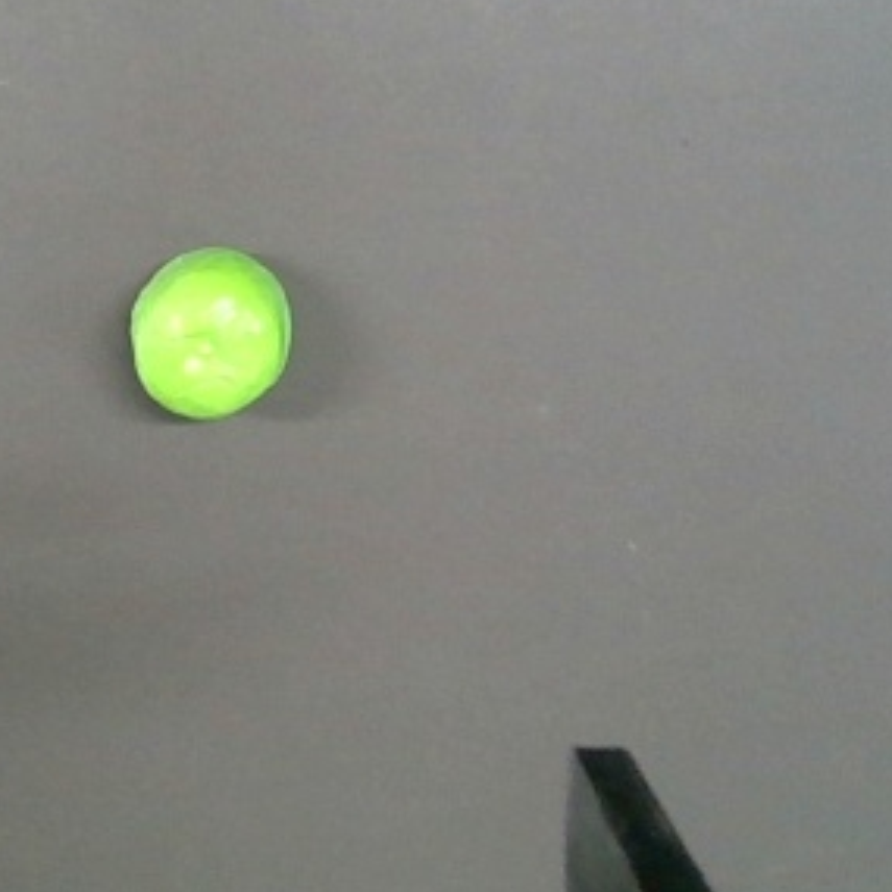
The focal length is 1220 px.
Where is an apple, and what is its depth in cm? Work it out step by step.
Position in the image: (214, 333)
Edge pixels: (211, 248), (211, 420)
Span in pixels = 420 − 248 = 172 px
Physical span ≈ 7.8 cm
Depth = focal length × physical span / span in pixels = 1220 × 7.8 / 172 = 55.3 cm
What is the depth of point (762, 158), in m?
0.582
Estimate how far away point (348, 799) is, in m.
0.653
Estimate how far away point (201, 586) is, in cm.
62.9
